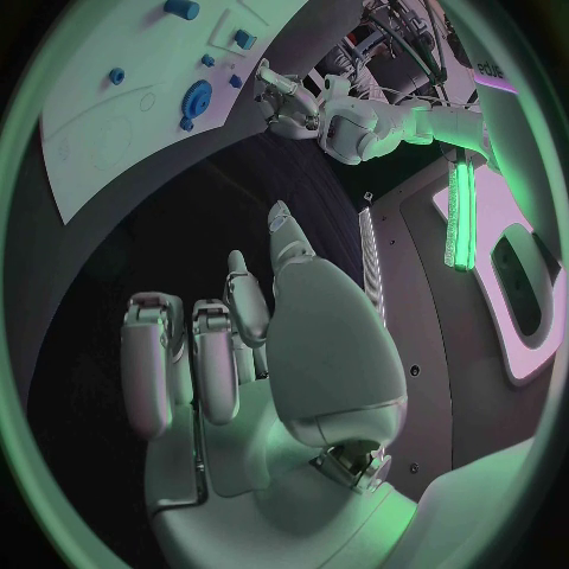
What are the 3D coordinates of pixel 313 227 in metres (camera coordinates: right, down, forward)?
(0.289, -0.390, 1.312)

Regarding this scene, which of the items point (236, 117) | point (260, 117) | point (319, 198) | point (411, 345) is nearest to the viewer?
point (236, 117)

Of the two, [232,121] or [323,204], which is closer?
[232,121]

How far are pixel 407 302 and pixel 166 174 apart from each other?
1.912m

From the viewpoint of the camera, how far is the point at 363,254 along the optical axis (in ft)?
7.209

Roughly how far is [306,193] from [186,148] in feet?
4.231

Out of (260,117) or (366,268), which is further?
(366,268)

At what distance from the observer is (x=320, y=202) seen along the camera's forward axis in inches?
62.58

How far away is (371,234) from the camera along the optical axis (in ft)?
7.463

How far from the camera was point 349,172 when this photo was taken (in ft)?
8.170

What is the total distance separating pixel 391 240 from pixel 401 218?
35.0 cm

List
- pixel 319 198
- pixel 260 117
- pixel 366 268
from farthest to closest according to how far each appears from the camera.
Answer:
pixel 366 268 → pixel 319 198 → pixel 260 117

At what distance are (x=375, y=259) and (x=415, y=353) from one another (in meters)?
1.227

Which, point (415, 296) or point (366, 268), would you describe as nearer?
point (415, 296)

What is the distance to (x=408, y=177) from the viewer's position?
79.60 inches

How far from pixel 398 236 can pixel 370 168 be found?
4.079ft

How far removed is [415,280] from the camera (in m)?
1.339

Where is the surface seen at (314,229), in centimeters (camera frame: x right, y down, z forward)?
(30.0, -37.5, 131.8)

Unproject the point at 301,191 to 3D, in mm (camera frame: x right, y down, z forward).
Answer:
(199, -671, 1345)

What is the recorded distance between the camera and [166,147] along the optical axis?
0.729ft

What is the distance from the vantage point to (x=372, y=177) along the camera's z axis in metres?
2.370

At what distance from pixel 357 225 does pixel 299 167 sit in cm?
152.7

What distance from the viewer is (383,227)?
6.923 ft
